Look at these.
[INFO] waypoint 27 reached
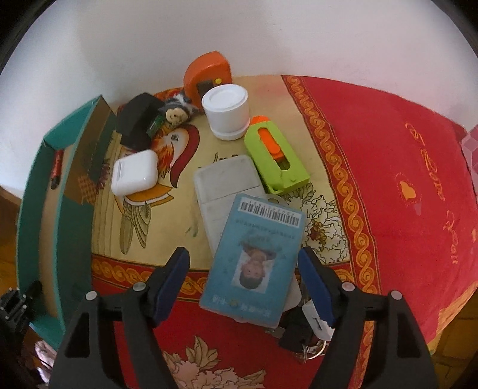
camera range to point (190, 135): 0.185 m
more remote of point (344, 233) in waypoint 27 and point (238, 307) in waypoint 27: Point (344, 233) in waypoint 27
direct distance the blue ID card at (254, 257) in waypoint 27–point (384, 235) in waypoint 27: 0.132 m
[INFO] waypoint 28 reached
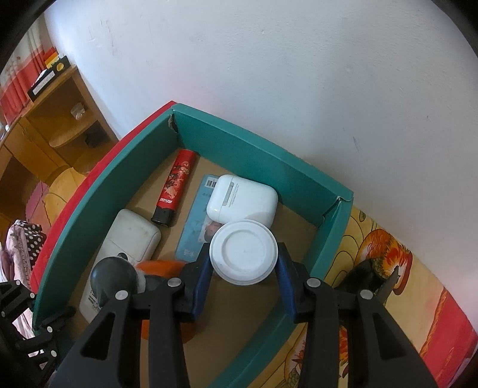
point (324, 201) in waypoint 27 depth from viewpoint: 0.152 m
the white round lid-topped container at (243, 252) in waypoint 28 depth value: 0.103 m
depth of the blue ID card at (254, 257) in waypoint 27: 0.122 m
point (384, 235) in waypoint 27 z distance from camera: 0.138 m
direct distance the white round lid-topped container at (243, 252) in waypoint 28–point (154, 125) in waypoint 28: 0.134 m
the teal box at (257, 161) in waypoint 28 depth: 0.139 m
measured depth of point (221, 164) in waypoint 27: 0.154 m
